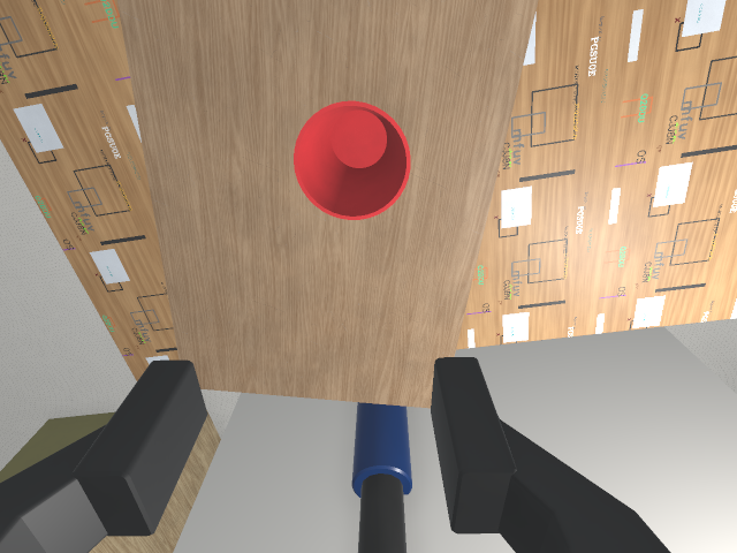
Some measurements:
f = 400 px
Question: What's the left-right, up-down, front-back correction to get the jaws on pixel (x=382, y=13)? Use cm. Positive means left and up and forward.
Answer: [-2.4, 10.1, 33.1]

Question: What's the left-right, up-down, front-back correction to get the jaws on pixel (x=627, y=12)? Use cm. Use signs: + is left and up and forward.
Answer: [-22.6, 10.1, 32.6]

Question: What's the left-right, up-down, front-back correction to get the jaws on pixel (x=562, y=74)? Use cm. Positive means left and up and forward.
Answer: [-18.3, 5.5, 32.7]

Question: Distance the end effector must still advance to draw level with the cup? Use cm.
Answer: 32.6

